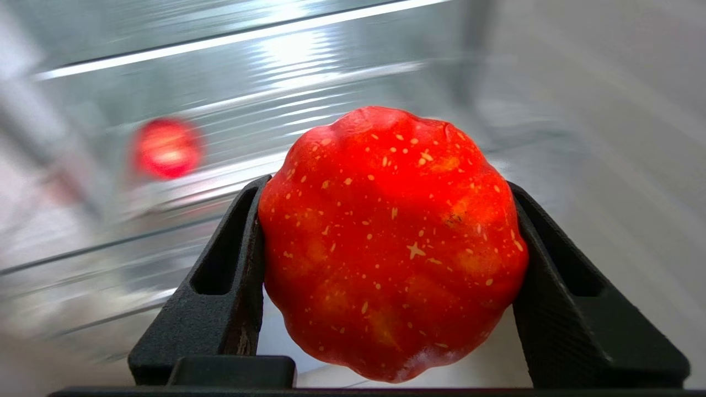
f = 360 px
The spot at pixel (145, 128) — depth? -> 0.458 m
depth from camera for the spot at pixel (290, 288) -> 0.089 m
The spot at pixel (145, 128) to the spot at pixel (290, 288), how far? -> 0.460 m
